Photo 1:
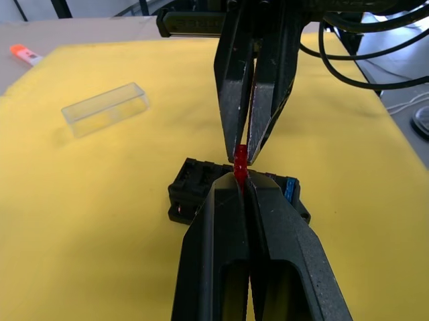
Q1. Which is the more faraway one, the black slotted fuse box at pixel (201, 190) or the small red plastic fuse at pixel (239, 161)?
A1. The black slotted fuse box

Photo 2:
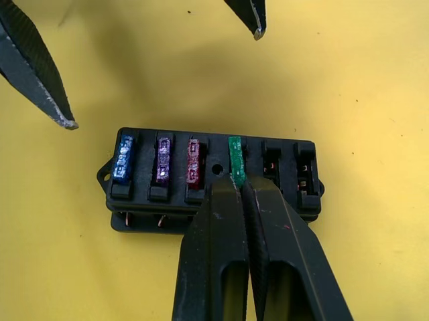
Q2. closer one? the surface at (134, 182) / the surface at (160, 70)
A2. The surface at (134, 182)

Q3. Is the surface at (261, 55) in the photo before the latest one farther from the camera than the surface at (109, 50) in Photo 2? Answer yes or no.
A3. No

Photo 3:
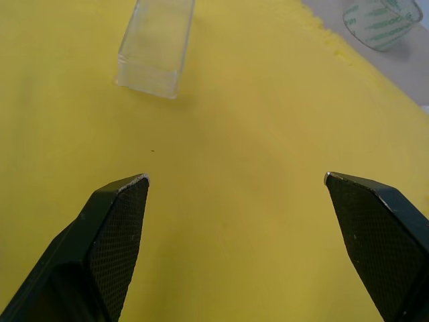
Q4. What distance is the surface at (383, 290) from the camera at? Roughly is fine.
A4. 3 in

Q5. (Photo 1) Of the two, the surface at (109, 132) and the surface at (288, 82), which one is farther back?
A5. The surface at (109, 132)

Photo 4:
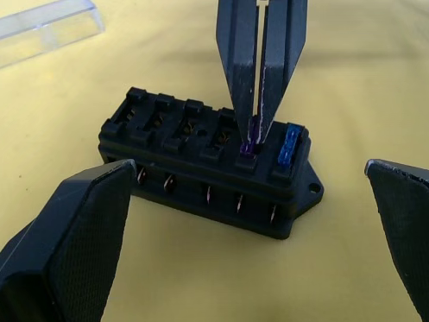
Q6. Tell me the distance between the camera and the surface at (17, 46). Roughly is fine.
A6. 10 in

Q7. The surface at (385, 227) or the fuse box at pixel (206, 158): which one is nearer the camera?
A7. The surface at (385, 227)

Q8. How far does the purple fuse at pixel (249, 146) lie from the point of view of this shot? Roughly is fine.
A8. 5 in

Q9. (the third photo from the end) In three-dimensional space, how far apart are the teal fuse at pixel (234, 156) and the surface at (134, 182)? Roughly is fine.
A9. 2 in

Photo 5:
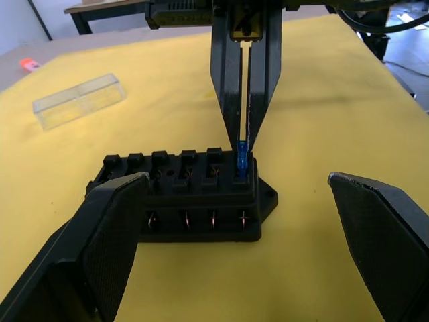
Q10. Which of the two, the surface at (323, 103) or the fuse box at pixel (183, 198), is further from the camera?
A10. The surface at (323, 103)

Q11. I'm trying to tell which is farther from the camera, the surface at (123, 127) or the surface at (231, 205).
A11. The surface at (123, 127)

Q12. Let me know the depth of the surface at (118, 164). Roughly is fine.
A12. 6 in

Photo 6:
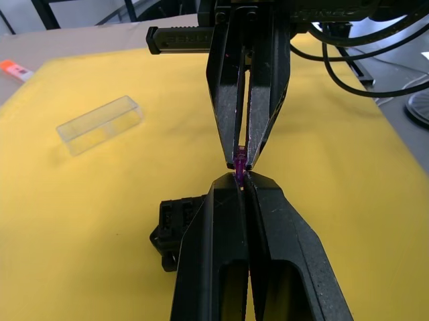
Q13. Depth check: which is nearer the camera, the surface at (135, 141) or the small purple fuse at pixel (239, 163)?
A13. The small purple fuse at pixel (239, 163)

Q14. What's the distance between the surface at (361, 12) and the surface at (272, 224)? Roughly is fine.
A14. 5 in

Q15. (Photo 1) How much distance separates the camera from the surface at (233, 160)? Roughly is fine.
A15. 4 in

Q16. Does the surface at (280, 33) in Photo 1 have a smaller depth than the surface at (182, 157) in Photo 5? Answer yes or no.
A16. Yes

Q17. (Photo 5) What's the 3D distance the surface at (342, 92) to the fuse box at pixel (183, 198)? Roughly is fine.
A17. 7 in

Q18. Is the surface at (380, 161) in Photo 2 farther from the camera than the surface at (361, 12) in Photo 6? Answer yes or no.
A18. Yes

